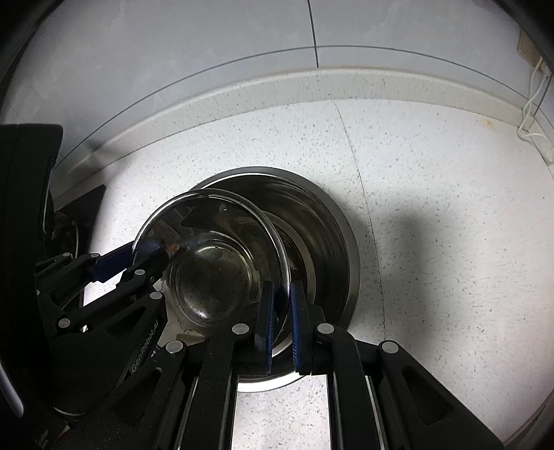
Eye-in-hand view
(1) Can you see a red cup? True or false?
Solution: False
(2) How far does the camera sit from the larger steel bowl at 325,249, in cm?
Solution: 15.9 centimetres
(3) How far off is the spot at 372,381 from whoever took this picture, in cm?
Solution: 6.0 centimetres
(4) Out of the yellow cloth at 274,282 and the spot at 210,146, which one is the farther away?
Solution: Not visible
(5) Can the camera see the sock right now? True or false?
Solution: False
